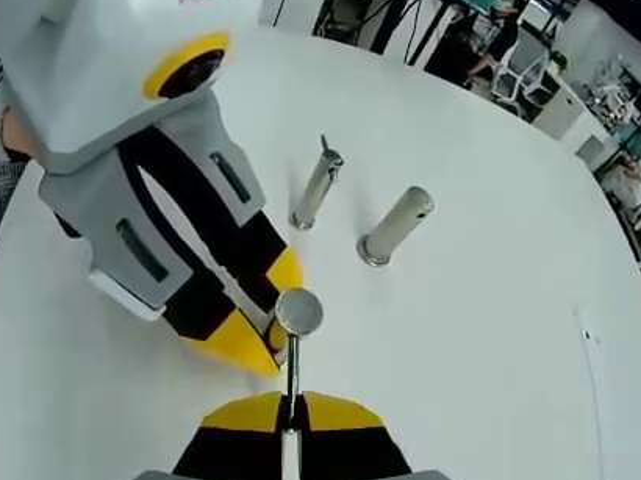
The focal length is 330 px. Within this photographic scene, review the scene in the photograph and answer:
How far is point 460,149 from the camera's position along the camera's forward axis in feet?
1.338

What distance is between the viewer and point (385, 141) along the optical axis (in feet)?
1.128

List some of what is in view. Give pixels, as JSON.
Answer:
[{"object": "cotter pin", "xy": [288, 369]}]

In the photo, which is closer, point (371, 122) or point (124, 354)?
point (124, 354)

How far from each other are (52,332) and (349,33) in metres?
2.604

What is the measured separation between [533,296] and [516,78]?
236.5 cm

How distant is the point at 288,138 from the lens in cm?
29.0

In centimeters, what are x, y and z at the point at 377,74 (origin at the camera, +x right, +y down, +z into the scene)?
(9.3, -24.7, 45.1)

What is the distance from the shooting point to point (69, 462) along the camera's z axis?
103 millimetres

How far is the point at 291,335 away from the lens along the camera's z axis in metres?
0.131

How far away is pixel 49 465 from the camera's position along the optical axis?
9.6 centimetres

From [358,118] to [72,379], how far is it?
13.95 inches

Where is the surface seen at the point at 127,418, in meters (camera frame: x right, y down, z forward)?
(-0.096, 0.093, 0.131)

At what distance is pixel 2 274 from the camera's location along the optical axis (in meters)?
0.136

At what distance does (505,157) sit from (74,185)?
552 millimetres

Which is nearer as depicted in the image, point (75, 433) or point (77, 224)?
point (77, 224)

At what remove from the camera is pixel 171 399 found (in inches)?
5.77

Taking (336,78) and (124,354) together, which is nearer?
(124,354)
